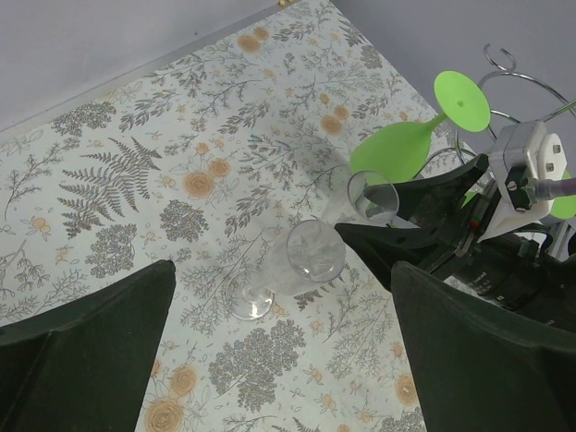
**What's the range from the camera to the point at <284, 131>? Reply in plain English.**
Roughly 59 centimeters from the viewpoint.

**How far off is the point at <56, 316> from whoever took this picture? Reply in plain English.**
I'd say 9 centimeters.

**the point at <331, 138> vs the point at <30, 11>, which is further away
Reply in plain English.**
It's the point at <331, 138>.

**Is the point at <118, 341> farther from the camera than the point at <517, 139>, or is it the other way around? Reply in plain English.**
The point at <517, 139> is the farther one.

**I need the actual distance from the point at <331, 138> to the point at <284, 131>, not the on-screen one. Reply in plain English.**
Close to 9 centimeters.

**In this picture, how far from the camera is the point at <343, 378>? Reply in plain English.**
I'd estimate 48 centimeters.

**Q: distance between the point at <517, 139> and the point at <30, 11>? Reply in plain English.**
Somewhere around 45 centimeters.

